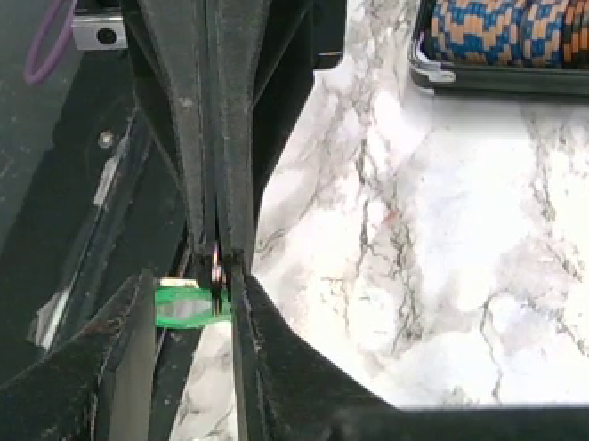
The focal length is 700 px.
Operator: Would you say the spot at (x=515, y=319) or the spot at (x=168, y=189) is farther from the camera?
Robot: The spot at (x=168, y=189)
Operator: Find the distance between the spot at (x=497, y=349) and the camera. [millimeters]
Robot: Approx. 356 mm
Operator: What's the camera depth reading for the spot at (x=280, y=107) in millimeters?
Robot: Approx. 186 mm
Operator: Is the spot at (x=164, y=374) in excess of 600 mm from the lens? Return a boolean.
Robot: False
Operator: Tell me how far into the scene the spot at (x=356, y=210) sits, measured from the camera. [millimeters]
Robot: Approx. 406 mm
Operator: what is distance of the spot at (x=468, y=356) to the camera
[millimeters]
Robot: Approx. 357 mm
